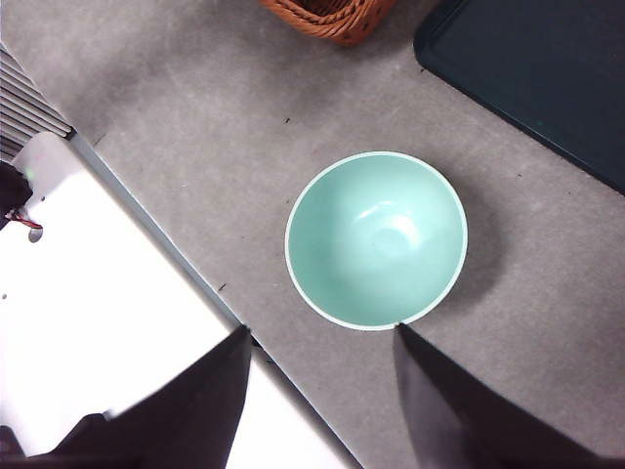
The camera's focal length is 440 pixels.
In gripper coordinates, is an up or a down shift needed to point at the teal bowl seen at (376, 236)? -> down
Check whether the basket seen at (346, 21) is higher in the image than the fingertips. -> yes
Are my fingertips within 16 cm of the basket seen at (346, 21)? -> no
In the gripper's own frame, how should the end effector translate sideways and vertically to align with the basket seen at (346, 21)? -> right by 1.9 cm; up by 10.0 cm
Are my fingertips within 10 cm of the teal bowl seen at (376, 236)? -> no
